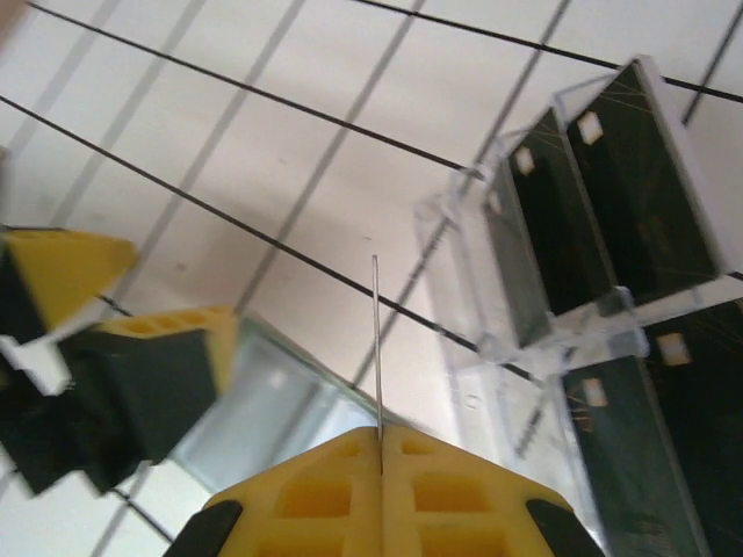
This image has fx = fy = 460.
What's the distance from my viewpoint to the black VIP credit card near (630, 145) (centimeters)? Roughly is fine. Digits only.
17

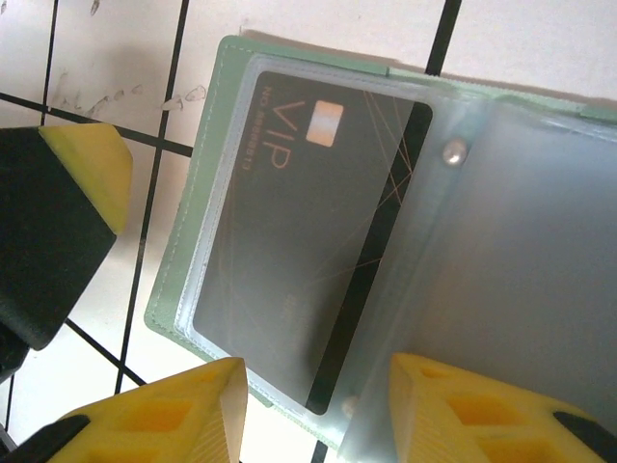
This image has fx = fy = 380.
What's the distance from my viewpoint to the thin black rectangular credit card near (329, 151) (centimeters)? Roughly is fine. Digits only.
10

